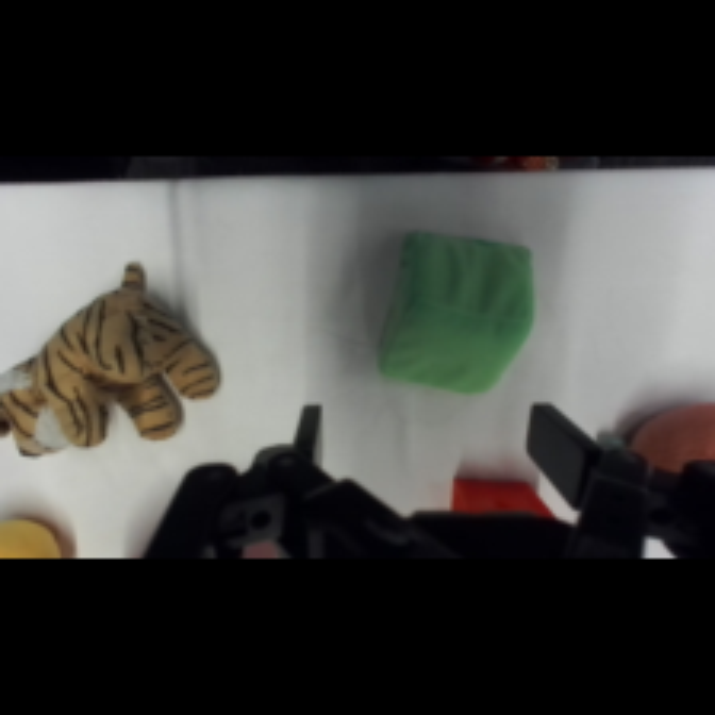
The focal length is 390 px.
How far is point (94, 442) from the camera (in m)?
0.216
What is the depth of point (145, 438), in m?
0.284
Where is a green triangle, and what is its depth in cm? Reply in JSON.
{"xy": [458, 311], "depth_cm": 22.2}
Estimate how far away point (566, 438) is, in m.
0.123
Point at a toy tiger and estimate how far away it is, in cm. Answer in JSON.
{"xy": [110, 375], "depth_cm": 22.3}
